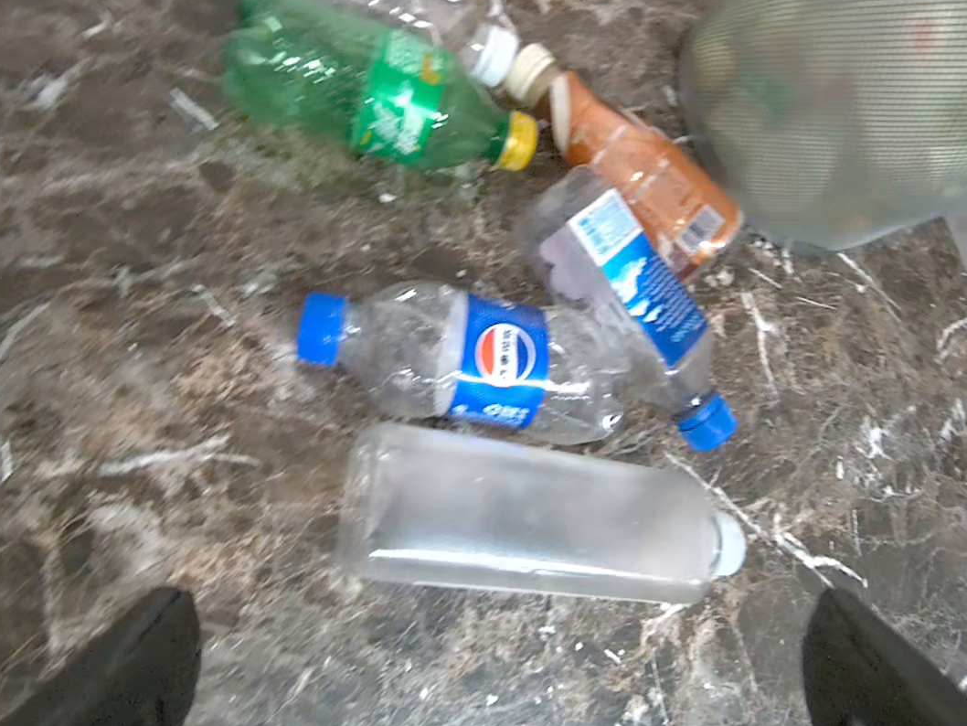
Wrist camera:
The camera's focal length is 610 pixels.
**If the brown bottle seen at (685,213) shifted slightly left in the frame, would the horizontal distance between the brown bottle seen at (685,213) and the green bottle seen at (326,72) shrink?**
yes

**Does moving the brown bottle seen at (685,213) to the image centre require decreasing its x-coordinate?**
yes

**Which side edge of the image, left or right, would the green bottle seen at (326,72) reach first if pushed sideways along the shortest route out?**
left

